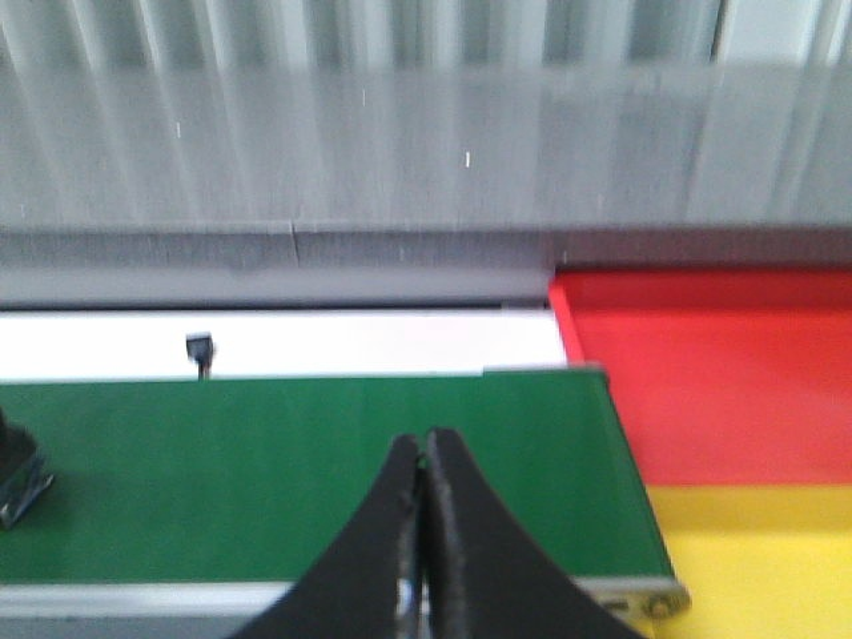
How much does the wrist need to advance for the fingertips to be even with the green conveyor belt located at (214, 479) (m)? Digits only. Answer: 0.192
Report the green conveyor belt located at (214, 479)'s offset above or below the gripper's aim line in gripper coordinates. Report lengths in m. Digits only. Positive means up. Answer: -0.136
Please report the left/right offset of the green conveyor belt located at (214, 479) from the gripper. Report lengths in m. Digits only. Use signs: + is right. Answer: -0.113
